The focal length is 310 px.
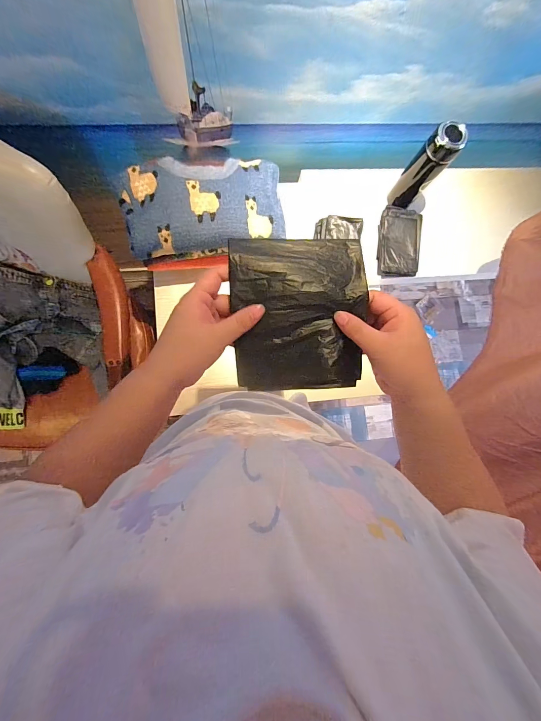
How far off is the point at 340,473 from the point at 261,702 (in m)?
0.140

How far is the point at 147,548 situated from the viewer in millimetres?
192

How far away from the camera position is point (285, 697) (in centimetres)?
15.2

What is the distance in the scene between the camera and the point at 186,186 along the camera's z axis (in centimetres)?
61.1

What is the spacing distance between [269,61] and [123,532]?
765 mm

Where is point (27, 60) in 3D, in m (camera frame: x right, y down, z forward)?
(-0.432, -0.533, 0.544)

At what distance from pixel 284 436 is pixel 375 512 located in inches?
3.84

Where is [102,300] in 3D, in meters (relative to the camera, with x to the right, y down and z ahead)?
(-0.426, -0.152, 0.776)

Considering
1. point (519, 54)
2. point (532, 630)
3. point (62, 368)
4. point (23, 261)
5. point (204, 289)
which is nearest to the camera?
point (532, 630)

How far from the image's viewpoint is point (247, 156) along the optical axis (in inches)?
29.97

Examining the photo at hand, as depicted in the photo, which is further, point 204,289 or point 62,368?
point 62,368

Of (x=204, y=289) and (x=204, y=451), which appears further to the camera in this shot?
(x=204, y=289)

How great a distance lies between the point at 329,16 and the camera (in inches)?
19.61

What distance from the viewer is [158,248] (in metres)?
0.625

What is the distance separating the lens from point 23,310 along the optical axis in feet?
2.702

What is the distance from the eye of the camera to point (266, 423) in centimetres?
34.0

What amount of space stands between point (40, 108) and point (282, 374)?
0.759 meters

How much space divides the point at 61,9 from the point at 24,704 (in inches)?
32.65

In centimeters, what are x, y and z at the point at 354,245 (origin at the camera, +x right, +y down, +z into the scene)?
(9.3, -12.7, 34.0)

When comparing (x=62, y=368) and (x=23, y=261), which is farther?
(x=62, y=368)

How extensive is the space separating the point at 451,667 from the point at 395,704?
0.126 ft

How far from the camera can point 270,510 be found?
0.222m

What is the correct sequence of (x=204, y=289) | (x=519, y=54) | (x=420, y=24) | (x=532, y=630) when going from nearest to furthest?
(x=532, y=630) → (x=204, y=289) → (x=420, y=24) → (x=519, y=54)
